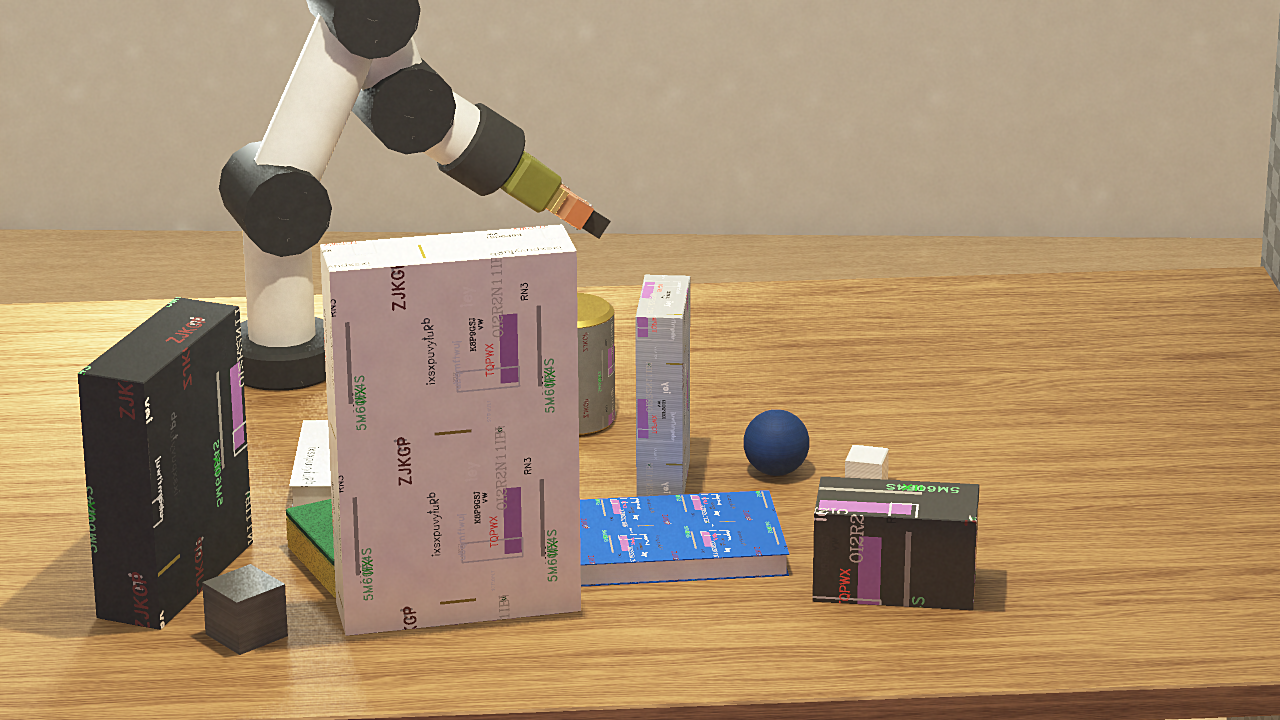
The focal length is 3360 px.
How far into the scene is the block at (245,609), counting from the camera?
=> approx. 8.5 ft
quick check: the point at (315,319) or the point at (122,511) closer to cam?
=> the point at (122,511)
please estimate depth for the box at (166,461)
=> approx. 8.5 ft
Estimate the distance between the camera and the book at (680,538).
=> approx. 8.9 ft
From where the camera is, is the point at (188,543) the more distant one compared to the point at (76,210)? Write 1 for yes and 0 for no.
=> 0
